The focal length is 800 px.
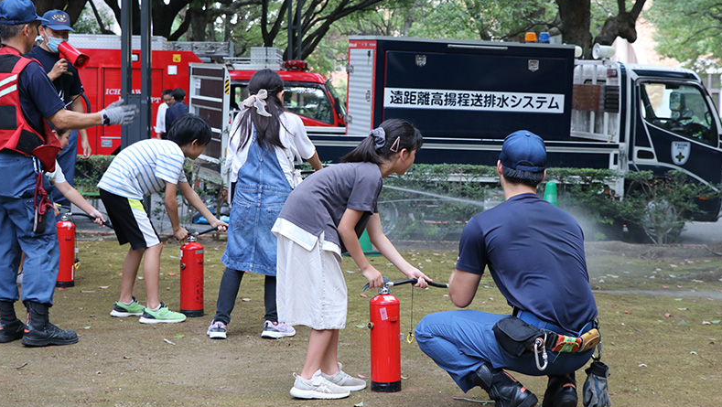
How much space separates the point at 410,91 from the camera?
11399 millimetres

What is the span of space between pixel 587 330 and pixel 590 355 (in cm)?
14

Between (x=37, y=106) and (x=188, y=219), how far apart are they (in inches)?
213

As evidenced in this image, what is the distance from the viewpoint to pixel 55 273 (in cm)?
517

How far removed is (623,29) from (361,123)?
7316 millimetres

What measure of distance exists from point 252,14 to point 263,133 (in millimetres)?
27425

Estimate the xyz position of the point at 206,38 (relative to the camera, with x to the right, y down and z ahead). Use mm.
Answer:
(-5798, -6178, 30336)

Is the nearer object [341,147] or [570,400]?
[570,400]

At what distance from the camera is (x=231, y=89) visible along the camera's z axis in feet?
38.9

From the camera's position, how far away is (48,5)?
624 inches

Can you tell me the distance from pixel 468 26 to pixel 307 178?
21.2 metres

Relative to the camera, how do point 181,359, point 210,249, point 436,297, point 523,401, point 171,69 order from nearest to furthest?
point 523,401
point 181,359
point 436,297
point 210,249
point 171,69

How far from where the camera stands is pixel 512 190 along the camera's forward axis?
3824 mm

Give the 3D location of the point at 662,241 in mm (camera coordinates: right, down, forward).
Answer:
(3964, 506, 10501)

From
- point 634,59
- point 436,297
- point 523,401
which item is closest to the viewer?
point 523,401

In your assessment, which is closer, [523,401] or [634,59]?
[523,401]

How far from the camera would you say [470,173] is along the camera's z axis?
10.5 metres

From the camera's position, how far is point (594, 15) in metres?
31.3

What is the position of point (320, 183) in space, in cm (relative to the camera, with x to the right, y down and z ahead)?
(-21, -10, 412)

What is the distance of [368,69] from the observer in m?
11.4

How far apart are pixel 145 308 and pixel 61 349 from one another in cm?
95

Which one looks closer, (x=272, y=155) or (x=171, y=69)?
(x=272, y=155)

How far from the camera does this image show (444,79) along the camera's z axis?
1140 centimetres
